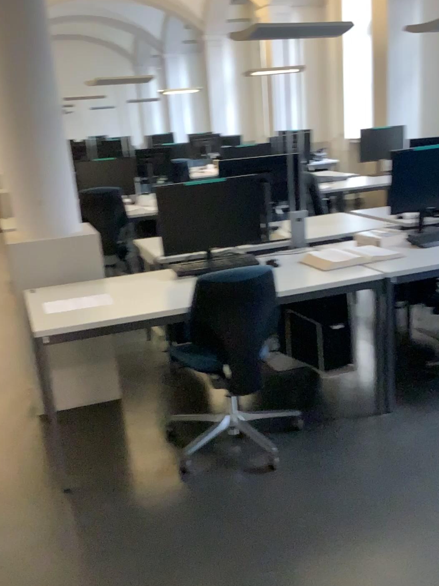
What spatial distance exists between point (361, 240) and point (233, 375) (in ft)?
4.39

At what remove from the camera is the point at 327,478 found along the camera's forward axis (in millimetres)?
2783

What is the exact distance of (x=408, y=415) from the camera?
330cm

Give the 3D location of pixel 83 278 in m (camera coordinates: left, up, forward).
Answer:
(0.72, 0.08, 3.56)

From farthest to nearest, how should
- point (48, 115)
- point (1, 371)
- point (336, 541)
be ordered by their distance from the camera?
point (1, 371) > point (48, 115) > point (336, 541)

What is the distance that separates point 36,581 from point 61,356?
1.59 m

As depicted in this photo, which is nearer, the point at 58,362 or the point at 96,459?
the point at 96,459

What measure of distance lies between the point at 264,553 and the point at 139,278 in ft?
5.01

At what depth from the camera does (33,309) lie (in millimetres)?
2984

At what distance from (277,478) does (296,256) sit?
1.25 metres

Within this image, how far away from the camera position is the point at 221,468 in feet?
9.59

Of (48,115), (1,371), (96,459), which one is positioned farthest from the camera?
(1,371)

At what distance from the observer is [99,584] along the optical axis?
2239 mm

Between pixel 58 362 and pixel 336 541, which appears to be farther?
pixel 58 362

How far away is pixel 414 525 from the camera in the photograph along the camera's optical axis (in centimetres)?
241

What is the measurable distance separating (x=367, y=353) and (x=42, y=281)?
1.71m

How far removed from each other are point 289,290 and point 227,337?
42 cm

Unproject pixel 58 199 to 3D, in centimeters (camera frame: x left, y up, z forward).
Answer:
(86, 50, 360)

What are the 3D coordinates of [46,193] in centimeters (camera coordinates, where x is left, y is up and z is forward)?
(91, 52, 355)

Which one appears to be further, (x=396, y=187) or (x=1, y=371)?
(x=1, y=371)

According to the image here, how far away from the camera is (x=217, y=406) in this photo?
3005 millimetres

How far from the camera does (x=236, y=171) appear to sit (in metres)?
4.14

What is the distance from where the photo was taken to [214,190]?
3.49 m
